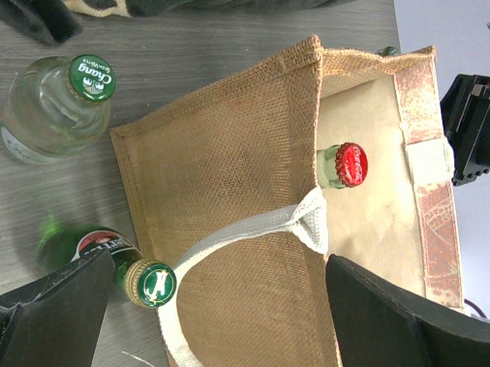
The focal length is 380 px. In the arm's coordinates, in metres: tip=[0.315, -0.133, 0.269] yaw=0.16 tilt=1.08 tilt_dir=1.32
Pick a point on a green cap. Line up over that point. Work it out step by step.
Green cap: pixel (91, 75)
Where the gripper would land: (56, 245)
Offset right in the image ≈ -0.025 m, after correcting for the viewing angle (in raw pixels, the point is right of the landing spot)
Offset up in the image ≈ 0.098 m
Image right, in the arm's axes = (cos(yaw), sin(yaw)) = (cos(0.16), sin(0.16)) = (0.987, 0.159)
Image up, in the arm's axes = (-sin(yaw), cos(yaw)) = (-0.159, 0.987)
Move = offset right × image right + offset up × image up = -0.025 × (0.987, 0.159) + 0.098 × (-0.159, 0.987) = (-0.040, 0.093) m
Target = tip + move = (0.315, -0.133) + (-0.040, 0.093) = (0.275, -0.040) m
Length of the move = √((-0.040)² + 0.093²) = 0.101 m
Lined up before the move (within 0.02 m)? 0.101 ≥ 0.02, so no
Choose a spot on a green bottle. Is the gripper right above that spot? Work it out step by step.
Green bottle: pixel (147, 281)
Where the gripper would land: (56, 245)
Offset right in the image ≈ 0.006 m
Offset up in the image ≈ -0.016 m
Image right, in the arm's axes = (cos(yaw), sin(yaw)) = (cos(0.16), sin(0.16)) = (0.987, 0.159)
Image up, in the arm's axes = (-sin(yaw), cos(yaw)) = (-0.159, 0.987)
Move = offset right × image right + offset up × image up = 0.006 × (0.987, 0.159) + (-0.016) × (-0.159, 0.987) = (0.008, -0.015) m
Target = tip + move = (0.315, -0.133) + (0.008, -0.015) = (0.323, -0.148) m
Length of the move = √(0.008² + (-0.015)²) = 0.017 m
Lined up (within 0.02 m)? 0.017 < 0.02, so yes
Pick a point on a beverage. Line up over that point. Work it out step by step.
Beverage: pixel (54, 111)
Where the gripper would land: (56, 245)
Offset right in the image ≈ -0.036 m
Offset up in the image ≈ 0.084 m
Image right, in the arm's axes = (cos(yaw), sin(yaw)) = (cos(0.16), sin(0.16)) = (0.987, 0.159)
Image up, in the arm's axes = (-sin(yaw), cos(yaw)) = (-0.159, 0.987)
Move = offset right × image right + offset up × image up = -0.036 × (0.987, 0.159) + 0.084 × (-0.159, 0.987) = (-0.049, 0.077) m
Target = tip + move = (0.315, -0.133) + (-0.049, 0.077) = (0.266, -0.056) m
Length of the move = √((-0.049)² + 0.077²) = 0.091 m
Lined up before the move (within 0.02 m)? 0.091 ≥ 0.02, so no
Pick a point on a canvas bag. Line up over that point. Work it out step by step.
Canvas bag: pixel (225, 157)
Where the gripper would land: (56, 245)
Offset right in the image ≈ 0.078 m
Offset up in the image ≈ 0.066 m
Image right, in the arm's axes = (cos(yaw), sin(yaw)) = (cos(0.16), sin(0.16)) = (0.987, 0.159)
Image up, in the arm's axes = (-sin(yaw), cos(yaw)) = (-0.159, 0.987)
Move = offset right × image right + offset up × image up = 0.078 × (0.987, 0.159) + 0.066 × (-0.159, 0.987) = (0.066, 0.078) m
Target = tip + move = (0.315, -0.133) + (0.066, 0.078) = (0.381, -0.055) m
Length of the move = √(0.066² + 0.078²) = 0.102 m
Lined up before the move (within 0.02 m)? 0.102 ≥ 0.02, so no
